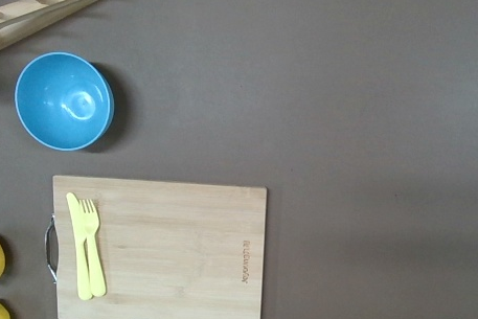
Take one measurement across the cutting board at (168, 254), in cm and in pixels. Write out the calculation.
Physical span ≈ 32.4 cm
Endpoints: (59, 248), (262, 260)
Span in pixels = sqrt((262 - 59)^2 + (260 - 248)^2) = 203 px
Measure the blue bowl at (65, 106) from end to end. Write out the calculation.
Physical span ≈ 13.2 cm
Endpoints: (30, 134), (95, 69)
Span in pixels = sqrt((95 - 30)^2 + (134 - 69)^2) = 92 px
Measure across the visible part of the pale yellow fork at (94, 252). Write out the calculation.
Physical span ≈ 15.6 cm
Endpoints: (88, 199), (100, 296)
Span in pixels = sqrt((100 - 88)^2 + (296 - 199)^2) = 98 px
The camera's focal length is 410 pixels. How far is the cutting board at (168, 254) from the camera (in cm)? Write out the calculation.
Depth = focal length * physical span / span in pixels = 410 * 32.4 / 203 = 65.4 cm
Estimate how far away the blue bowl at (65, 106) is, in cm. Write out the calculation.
Depth = focal length * physical span / span in pixels = 410 * 13.2 / 92 = 58.8 cm
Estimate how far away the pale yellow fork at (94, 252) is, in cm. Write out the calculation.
Depth = focal length * physical span / span in pixels = 410 * 15.6 / 98 = 65.3 cm
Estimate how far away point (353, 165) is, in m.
0.629
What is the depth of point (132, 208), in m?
0.626
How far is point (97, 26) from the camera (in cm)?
59.8
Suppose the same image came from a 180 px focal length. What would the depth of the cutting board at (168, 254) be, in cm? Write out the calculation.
Depth = focal length * physical span / span in pixels = 180 * 32.4 / 203 = 28.7 cm
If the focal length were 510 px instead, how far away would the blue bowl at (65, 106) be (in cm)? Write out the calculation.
Depth = focal length * physical span / span in pixels = 510 * 13.2 / 92 = 73.2 cm
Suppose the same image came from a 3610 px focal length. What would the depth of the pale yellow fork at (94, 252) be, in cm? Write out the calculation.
Depth = focal length * physical span / span in pixels = 3610 * 15.6 / 98 = 574.7 cm
